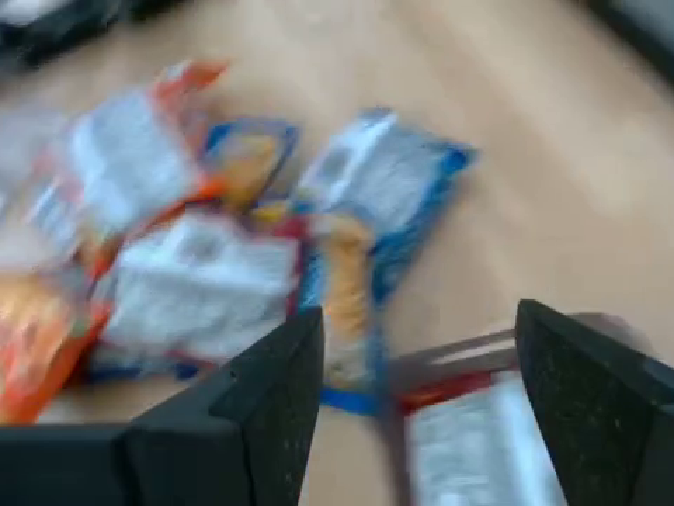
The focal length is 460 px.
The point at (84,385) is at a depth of 38.2 cm.
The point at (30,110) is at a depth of 57.3 cm.
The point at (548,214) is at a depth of 33.4 cm.
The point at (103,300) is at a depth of 33.2 cm.
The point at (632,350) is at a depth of 7.5 cm.
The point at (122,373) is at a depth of 36.8 cm.
